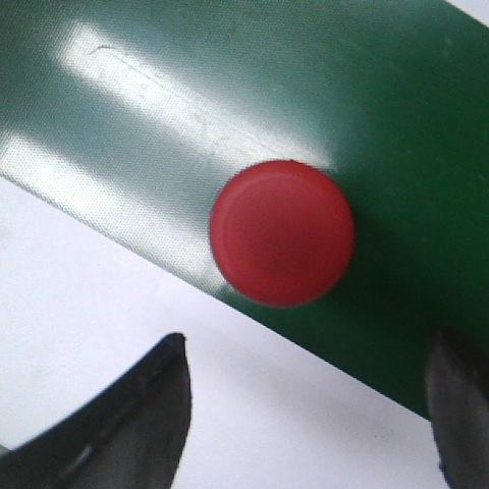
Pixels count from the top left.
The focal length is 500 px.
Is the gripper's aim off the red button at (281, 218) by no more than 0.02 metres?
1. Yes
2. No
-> 2
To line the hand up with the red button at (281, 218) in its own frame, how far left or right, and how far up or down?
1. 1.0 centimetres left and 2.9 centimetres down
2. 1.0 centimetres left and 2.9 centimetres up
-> 2
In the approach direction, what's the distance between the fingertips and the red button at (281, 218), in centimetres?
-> 2.4 centimetres
